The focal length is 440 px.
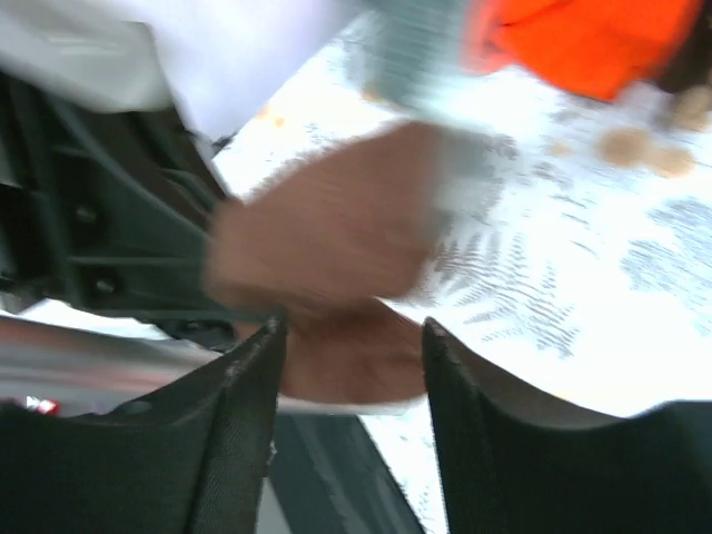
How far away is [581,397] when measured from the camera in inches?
13.35

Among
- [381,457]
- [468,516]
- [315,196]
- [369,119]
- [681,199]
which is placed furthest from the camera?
[369,119]

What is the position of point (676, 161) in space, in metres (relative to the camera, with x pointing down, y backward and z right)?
(-0.090, -0.352, 0.261)

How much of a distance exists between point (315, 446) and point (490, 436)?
39.0cm

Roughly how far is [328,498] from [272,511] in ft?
0.224

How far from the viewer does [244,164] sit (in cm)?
59.3

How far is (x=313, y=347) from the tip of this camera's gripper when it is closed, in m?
0.039

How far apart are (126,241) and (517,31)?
445 millimetres

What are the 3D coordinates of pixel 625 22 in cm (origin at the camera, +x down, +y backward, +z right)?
(-22.9, -39.7, 24.8)

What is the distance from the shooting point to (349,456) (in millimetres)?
414

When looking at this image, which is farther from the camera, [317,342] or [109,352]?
[317,342]

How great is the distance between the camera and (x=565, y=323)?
0.358 meters

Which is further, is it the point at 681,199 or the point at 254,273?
the point at 681,199

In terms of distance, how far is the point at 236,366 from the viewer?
0.100m

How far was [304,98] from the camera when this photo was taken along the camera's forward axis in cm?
57.4

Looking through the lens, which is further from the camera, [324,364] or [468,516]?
[324,364]

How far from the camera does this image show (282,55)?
61.9 cm

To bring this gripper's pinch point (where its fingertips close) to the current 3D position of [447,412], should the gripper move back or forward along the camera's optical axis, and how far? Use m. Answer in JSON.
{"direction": "back", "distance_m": 0.040}

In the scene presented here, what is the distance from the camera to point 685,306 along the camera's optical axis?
12.73 inches

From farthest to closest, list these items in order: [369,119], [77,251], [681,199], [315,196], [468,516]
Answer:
[369,119] → [681,199] → [77,251] → [315,196] → [468,516]

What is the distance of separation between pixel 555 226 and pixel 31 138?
1.219ft

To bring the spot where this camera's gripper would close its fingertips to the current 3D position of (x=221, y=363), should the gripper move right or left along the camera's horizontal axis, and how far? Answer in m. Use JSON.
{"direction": "left", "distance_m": 0.030}

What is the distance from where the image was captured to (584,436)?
0.044m

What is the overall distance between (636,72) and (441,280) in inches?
9.80

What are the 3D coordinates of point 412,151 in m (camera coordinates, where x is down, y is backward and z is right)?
(-0.033, -0.119, 0.015)

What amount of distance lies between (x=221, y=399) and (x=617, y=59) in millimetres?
450

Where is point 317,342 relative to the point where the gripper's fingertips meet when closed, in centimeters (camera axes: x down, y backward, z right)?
(1.0, -3.2, -1.5)
